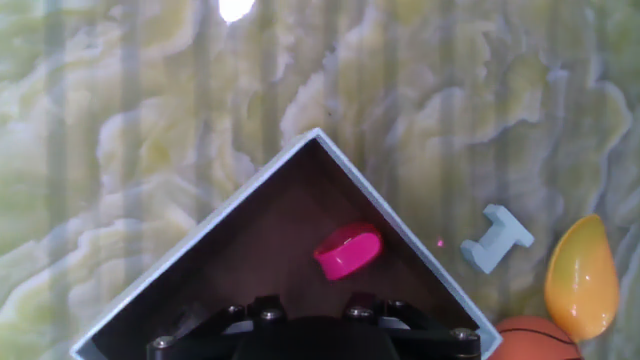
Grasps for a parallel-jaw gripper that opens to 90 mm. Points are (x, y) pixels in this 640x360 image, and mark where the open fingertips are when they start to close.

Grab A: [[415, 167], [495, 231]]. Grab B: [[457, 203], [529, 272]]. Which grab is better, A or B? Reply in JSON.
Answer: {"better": "B", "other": "finger_hits_object"}

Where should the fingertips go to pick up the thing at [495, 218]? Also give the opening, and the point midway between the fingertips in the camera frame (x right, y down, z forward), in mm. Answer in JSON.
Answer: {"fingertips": [[466, 218], [507, 260]], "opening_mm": 42, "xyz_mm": [110, 43, 305]}

